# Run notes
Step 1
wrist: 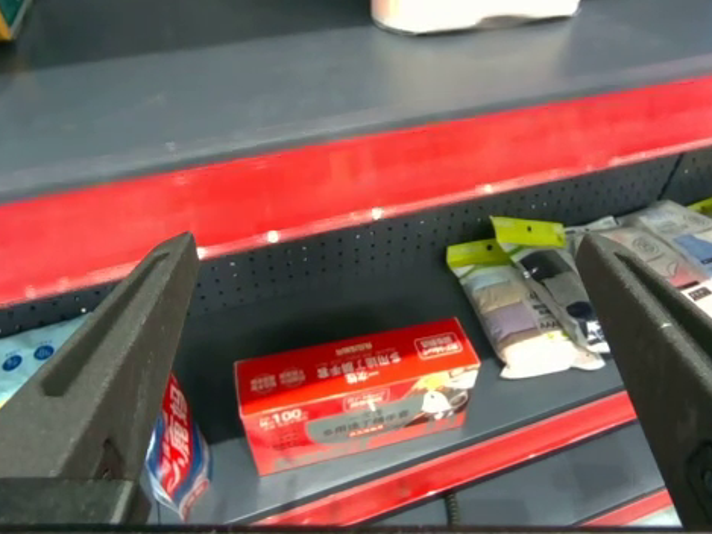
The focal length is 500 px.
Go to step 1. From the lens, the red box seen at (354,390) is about 18.7 inches away.
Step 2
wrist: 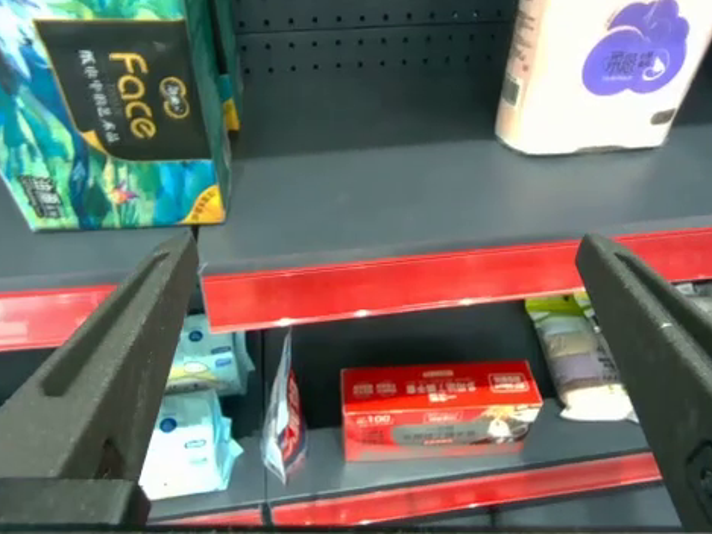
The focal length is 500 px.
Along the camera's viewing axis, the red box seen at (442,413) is 23.4 inches out.
